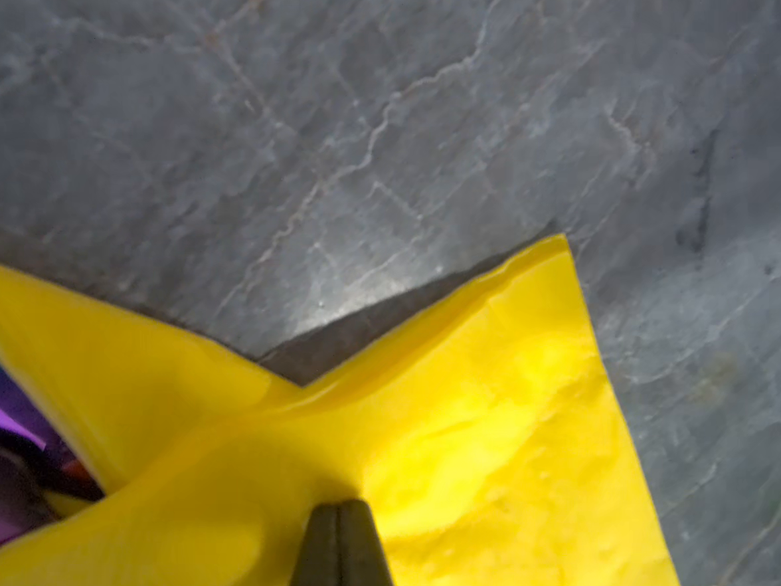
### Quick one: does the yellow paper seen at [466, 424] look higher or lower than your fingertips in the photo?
higher

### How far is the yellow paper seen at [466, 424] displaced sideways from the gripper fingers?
right 3.1 centimeters

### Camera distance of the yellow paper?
10.1 centimeters

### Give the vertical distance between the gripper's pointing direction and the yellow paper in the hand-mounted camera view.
up 1.5 centimeters

